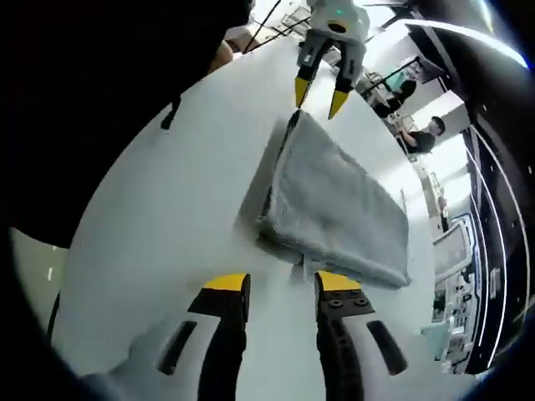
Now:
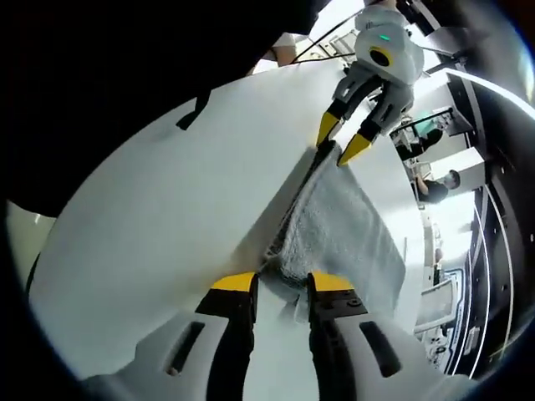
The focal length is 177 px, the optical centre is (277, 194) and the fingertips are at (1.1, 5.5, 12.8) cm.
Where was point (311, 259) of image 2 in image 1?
[303, 218]
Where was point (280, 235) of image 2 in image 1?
[267, 201]
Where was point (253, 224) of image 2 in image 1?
[243, 200]
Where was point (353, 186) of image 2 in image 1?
[330, 147]
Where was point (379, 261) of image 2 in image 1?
[377, 215]
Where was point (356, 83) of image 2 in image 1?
[315, 48]
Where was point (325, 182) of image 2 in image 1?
[301, 147]
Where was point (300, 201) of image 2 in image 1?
[279, 168]
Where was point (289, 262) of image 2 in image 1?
[279, 221]
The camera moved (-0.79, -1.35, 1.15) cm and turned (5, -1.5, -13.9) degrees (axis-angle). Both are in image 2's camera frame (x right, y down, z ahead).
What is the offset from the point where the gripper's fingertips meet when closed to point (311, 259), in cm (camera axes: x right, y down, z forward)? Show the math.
Match in image 1: (303, 218)
Lens distortion: too large to triangulate
Depth by eye: about 14.3 cm
Right of the camera: about 2.9 cm
Down from the camera: about 5.6 cm
From the fingertips = (right, down, depth) - fingertips = (2.9, 5.6, 14.3) - (1.1, 5.5, 12.8) = (1.8, 0.1, 1.5) cm
Between the fingers? no
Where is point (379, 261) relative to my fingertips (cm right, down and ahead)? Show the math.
Match in image 1: (377, 215)
Lens distortion: too large to triangulate
Depth by eye: about 22.7 cm
Right of the camera: about 15.9 cm
Down from the camera: about 10.3 cm
From the fingertips = (right, down, depth) - fingertips = (15.9, 10.3, 22.7) - (1.1, 5.5, 12.8) = (14.8, 4.8, 9.9) cm
Between the fingers? no
